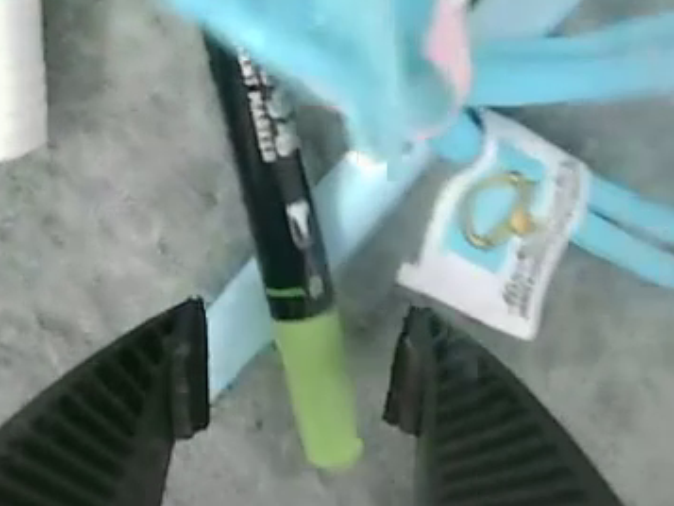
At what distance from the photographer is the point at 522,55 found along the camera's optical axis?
128mm

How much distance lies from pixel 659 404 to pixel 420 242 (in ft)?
0.19

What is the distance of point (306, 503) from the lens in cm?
16.1

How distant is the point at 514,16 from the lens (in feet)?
0.41

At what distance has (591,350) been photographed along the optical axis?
15.6cm

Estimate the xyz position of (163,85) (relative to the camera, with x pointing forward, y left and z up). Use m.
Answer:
(0.125, 0.026, 0.025)

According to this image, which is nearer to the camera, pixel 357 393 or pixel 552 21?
pixel 552 21

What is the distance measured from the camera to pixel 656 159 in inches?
5.61

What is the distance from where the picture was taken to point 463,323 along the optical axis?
15.0 cm

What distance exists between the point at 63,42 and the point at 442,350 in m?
0.07

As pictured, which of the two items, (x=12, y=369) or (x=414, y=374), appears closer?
(x=414, y=374)

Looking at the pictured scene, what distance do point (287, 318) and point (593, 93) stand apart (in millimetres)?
59

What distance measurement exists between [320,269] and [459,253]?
2.6 centimetres

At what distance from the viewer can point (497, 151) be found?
0.439ft

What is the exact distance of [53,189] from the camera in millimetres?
129

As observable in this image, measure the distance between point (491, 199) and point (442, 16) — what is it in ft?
0.11

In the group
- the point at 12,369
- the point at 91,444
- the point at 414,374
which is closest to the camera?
the point at 91,444

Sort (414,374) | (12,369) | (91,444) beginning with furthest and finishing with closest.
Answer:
(12,369), (414,374), (91,444)

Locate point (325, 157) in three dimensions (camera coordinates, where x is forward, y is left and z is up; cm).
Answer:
(13.3, 0.2, 1.5)

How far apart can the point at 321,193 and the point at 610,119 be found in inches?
1.88

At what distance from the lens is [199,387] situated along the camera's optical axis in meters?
0.12

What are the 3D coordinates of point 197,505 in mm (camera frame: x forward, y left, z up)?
(158, 26, -46)

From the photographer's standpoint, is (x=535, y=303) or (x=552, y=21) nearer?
(x=552, y=21)
